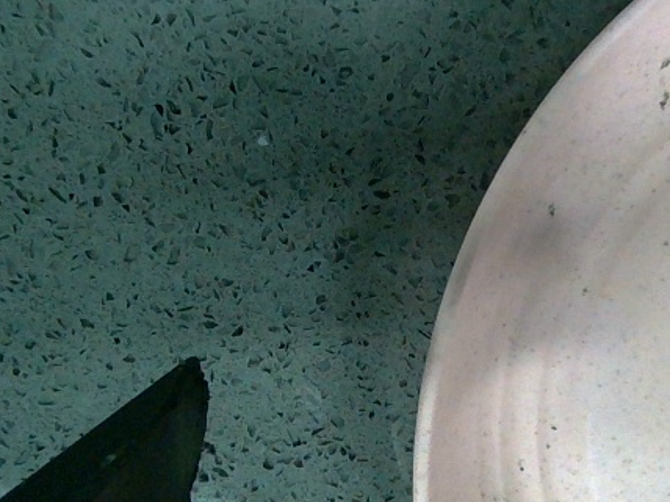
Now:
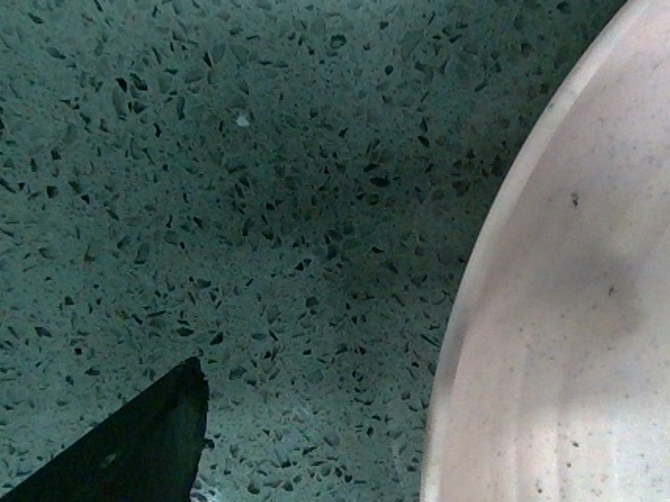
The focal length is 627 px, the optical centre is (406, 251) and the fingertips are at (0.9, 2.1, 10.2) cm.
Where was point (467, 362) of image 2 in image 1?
[456, 353]
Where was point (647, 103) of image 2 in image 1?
[614, 127]
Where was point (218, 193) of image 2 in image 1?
[241, 203]
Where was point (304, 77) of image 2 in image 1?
[316, 103]
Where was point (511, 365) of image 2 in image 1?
[495, 355]
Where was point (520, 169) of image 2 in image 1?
[500, 185]
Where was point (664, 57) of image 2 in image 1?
[628, 87]
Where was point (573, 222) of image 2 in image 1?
[550, 231]
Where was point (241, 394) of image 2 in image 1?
[258, 380]
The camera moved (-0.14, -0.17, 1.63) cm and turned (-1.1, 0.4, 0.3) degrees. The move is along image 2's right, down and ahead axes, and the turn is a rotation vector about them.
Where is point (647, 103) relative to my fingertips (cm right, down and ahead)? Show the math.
In image 1: (614, 127)
Lens distortion: small
Corrected for the turn = (614, 127) rotated by (1.1, -0.4, -0.3) degrees = (609, 114)
Disparity in x = 609 − 647 = -38 px
Pixels from centre = 609 − 406 = 203 px
Depth = (focal length × move right − pixels from centre × move ahead) ÷ disparity = (627 × (-0.14) − 203 × 1.63) ÷ (-38) = (-87.78 − 330.89) ÷ (-38) = -418.67 ÷ (-38) = 11.0 cm
Right of the camera = (x − centre x) × depth ÷ focal length = (647 − 406) × 11.0 ÷ 627 = 4.2 cm
Down from the camera = (y − centre y) × depth ÷ focal length = (103 − 251) × 11.0 ÷ 627 = -2.6 cm
Offset = (right, down, depth) − fingertips = (4.2, -2.6, 11.0) − (0.9, 2.1, 10.2) = (3.3, -4.7, 0.8) cm
Between the fingers? no
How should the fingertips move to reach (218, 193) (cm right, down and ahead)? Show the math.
In image 1: (241, 203)
Lens distortion: small
Corrected for the turn = (241, 203) rotated by (1.1, -0.4, -0.3) degrees = (236, 192)
Disparity in x = 236 − 218 = 18 px
Pixels from centre = 236 − 406 = -170 px
Depth = (focal length × move right − pixels from centre × move ahead) ÷ disparity = (627 × (-0.14) − (-170) × 1.63) ÷ 18 = (-87.78 − (-277.1)) ÷ 18 = 189.32 ÷ 18 = 10.5 cm
Right of the camera = (x − centre x) × depth ÷ focal length = (218 − 406) × 10.5 ÷ 627 = -3.1 cm
Down from the camera = (y − centre y) × depth ÷ focal length = (193 − 251) × 10.5 ÷ 627 = -1.0 cm
Offset = (right, down, depth) − fingertips = (-3.1, -1.0, 10.5) − (0.9, 2.1, 10.2) = (-4.0, -3.1, 0.3) cm
Between the fingers? no
